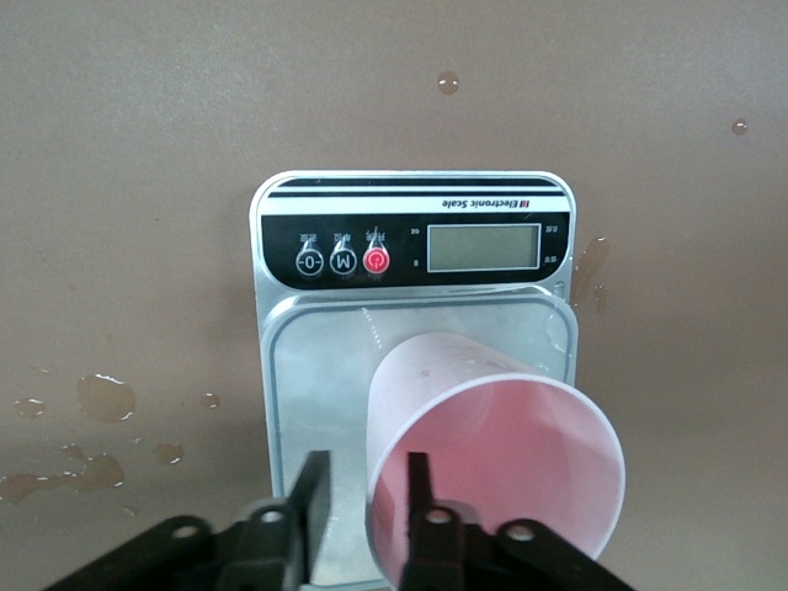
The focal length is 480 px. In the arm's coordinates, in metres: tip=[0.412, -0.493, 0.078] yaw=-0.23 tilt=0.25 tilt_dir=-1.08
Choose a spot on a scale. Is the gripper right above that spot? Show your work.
Scale: pixel (376, 259)
Going straight down, the gripper lands at: (367, 481)
Error right in the image ≈ 0.013 m
Error up in the image ≈ 0.065 m
Image right, in the arm's axes = (cos(yaw), sin(yaw)) = (cos(-0.23), sin(-0.23)) = (0.974, -0.228)
Image up, in the arm's axes = (-sin(yaw), cos(yaw)) = (0.228, 0.974)
Move = error right × image right + error up × image up = 0.013 × (0.974, -0.228) + 0.065 × (0.228, 0.974) = (0.027, 0.060) m
Goal = tip + move = (0.412, -0.493) + (0.027, 0.060) = (0.439, -0.433) m
Length of the move = √(0.027² + 0.060²) = 0.066 m
Lined up (within 0.02 m)? 0.066 ≥ 0.02, so no
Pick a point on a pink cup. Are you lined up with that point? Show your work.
Pink cup: pixel (521, 446)
Going straight down, the gripper lands at: (367, 481)
Error right in the image ≈ 0.067 m
Error up in the image ≈ -0.011 m, ignoring height (the point only appears above the landing spot because of the viewpoint)
Image right, in the arm's axes = (cos(yaw), sin(yaw)) = (cos(-0.23), sin(-0.23)) = (0.974, -0.228)
Image up, in the arm's axes = (-sin(yaw), cos(yaw)) = (0.228, 0.974)
Move = error right × image right + error up × image up = 0.067 × (0.974, -0.228) + (-0.011) × (0.228, 0.974) = (0.063, -0.026) m
Goal = tip + move = (0.412, -0.493) + (0.063, -0.026) = (0.475, -0.519) m
Length of the move = √(0.063² + (-0.026)²) = 0.068 m
Lined up (within 0.02 m)? 0.068 ≥ 0.02, so no
